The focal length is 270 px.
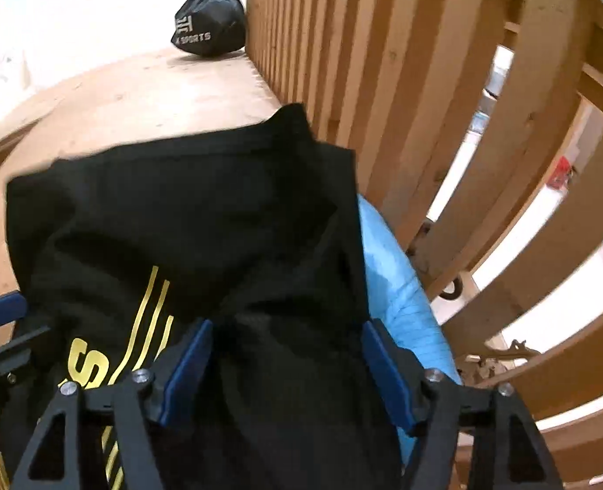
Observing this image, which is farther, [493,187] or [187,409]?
[493,187]

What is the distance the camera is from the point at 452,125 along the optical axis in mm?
165

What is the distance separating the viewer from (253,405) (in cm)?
10.1

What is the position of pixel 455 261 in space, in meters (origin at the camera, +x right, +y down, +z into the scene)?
(0.127, 0.013, 0.196)

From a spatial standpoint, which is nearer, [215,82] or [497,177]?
[497,177]

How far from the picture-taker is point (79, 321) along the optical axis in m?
0.113

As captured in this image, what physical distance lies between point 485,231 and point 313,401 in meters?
0.159

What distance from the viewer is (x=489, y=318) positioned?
0.164 m

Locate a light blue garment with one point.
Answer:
[399,291]

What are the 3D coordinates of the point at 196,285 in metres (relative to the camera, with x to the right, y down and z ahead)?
(-0.058, 0.023, 0.140)

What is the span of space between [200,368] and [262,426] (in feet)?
0.121

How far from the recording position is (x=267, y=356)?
0.384 ft

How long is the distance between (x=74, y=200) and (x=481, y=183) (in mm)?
288

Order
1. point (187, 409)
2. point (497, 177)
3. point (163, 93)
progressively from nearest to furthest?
point (187, 409)
point (497, 177)
point (163, 93)

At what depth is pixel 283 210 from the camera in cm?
15.6

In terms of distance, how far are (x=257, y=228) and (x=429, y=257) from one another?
16.4cm

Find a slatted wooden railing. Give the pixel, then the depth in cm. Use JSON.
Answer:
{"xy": [417, 90], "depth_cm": 18.2}

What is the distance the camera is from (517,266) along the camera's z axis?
0.445ft

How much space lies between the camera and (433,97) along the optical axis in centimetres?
16.8
